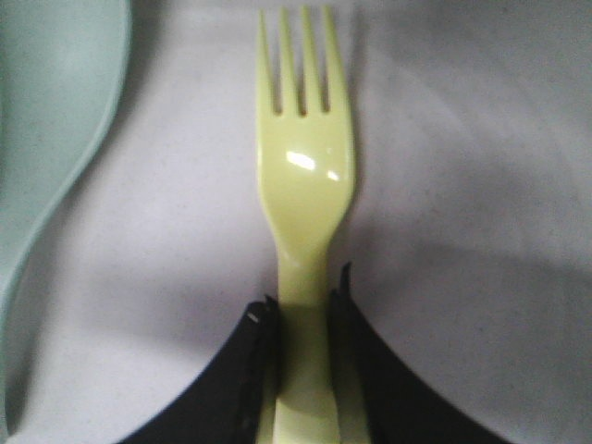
Operator: Give me the range from the camera to the small bright yellow plastic fork seen at (303, 209).
Robot: 0.113 meters
Operator: The surface at (157, 52) is how far from the camera?
Robot: 0.120 meters
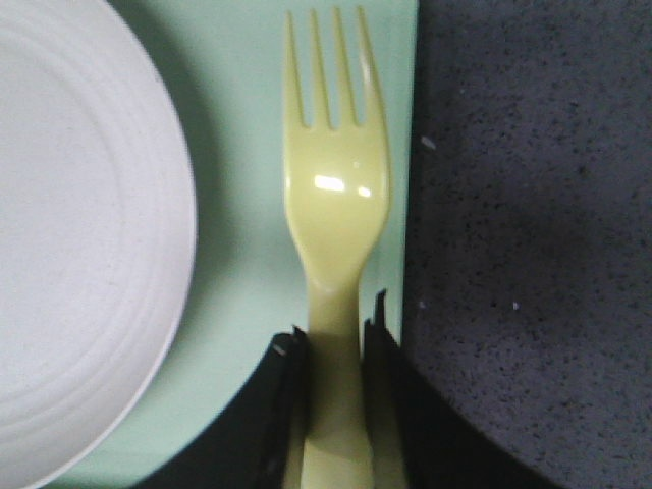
Operator: Give me the range from the camera to the surface at (43, 142).
Robot: 0.213 meters
Operator: The fork seen at (336, 195) is how far from the camera?
Robot: 0.115 meters
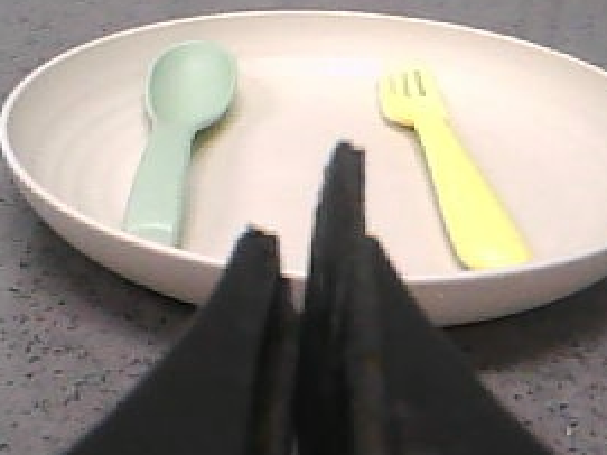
Operator: Give me the range from the camera to the surface at (274, 384).
Robot: 0.097 meters
Operator: The pale green spoon seen at (173, 131) is how far from the camera?
Robot: 0.383 meters
